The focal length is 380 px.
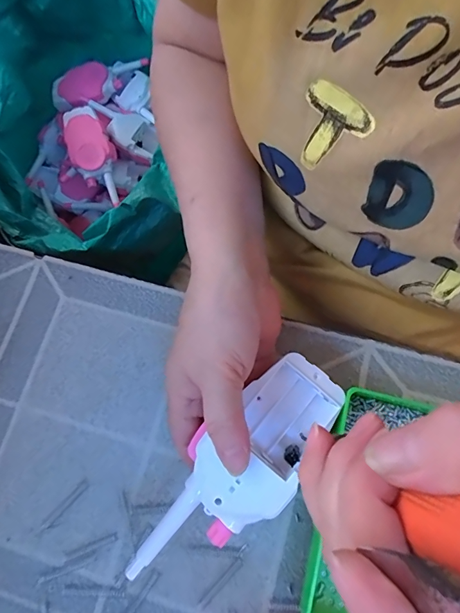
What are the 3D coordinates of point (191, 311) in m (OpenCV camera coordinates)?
(-0.024, 0.003, 0.227)

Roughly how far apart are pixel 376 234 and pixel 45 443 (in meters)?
0.274

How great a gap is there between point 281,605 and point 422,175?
27.4 centimetres

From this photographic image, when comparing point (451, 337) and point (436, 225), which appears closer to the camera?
point (436, 225)

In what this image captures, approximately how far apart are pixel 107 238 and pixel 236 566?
322 millimetres

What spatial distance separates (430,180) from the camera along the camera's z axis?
0.590 feet

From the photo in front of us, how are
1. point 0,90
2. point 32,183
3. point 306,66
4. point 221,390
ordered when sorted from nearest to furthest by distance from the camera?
point 306,66
point 221,390
point 0,90
point 32,183

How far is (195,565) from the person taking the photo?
10.13 inches

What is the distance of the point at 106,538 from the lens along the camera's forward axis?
0.862ft

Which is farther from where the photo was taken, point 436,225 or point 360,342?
point 360,342

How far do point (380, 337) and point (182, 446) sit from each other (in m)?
0.181

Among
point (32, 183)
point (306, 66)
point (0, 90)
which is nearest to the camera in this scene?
point (306, 66)

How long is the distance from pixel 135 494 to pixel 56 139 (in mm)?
625

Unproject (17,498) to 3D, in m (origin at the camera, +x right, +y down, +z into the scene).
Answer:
(-0.153, 0.139, 0.271)

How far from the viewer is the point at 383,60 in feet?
0.525

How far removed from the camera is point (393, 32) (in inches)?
6.06

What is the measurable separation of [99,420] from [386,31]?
28.9 cm

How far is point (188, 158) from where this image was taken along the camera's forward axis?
0.280 meters

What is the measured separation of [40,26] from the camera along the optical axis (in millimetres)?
548

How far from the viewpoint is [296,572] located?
253 mm

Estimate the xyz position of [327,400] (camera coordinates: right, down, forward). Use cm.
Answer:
(6.4, 6.2, 24.6)

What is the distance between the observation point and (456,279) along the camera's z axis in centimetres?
24.3

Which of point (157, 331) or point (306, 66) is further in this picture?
point (157, 331)
